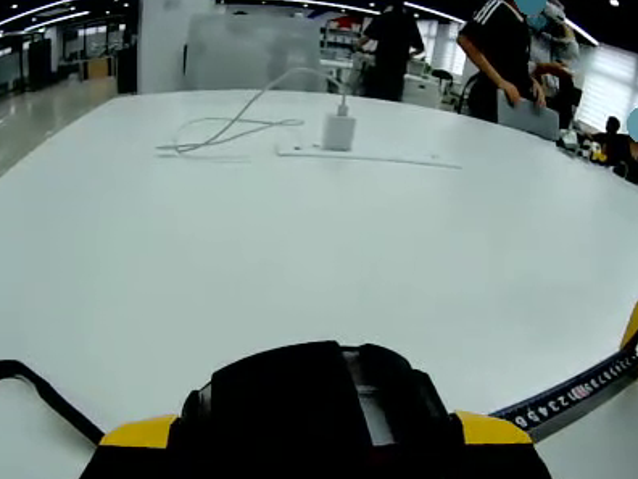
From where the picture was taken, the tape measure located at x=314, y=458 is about 6.6 cm away.
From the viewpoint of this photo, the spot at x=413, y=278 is 26.0 cm away.
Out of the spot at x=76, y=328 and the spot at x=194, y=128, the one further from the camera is the spot at x=194, y=128.
